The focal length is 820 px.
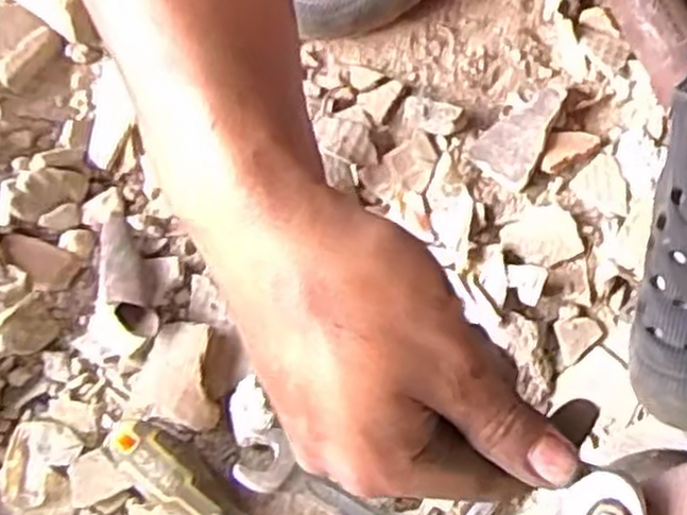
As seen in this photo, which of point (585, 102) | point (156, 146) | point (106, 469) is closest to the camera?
point (156, 146)

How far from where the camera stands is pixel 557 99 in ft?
1.655

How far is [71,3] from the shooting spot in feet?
1.763

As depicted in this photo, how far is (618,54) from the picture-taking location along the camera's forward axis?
51.6 cm

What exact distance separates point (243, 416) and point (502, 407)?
9.27 inches

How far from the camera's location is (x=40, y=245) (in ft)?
1.720

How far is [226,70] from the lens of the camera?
246mm

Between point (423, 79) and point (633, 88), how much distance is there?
0.447 feet

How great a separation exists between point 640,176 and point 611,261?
2.18 inches

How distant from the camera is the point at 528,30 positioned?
0.542 meters

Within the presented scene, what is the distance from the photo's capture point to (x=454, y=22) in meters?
0.552

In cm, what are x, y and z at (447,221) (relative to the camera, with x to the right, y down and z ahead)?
(6.5, -2.2, 49.5)

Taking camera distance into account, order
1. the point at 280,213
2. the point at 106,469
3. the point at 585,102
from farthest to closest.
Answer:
the point at 585,102 → the point at 106,469 → the point at 280,213

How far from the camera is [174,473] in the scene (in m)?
0.435

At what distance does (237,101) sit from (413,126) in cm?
28.8

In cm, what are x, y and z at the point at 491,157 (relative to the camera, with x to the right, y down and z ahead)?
(9.3, -6.2, 50.2)

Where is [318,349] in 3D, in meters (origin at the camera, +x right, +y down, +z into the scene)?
(-0.006, 0.027, 0.236)

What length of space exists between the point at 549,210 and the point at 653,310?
0.137 metres

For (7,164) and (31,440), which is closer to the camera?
(31,440)

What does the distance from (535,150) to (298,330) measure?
0.303 m

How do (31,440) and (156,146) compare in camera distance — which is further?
(31,440)

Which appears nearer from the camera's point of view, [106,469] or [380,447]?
[380,447]

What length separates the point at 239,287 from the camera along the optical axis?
24.6cm
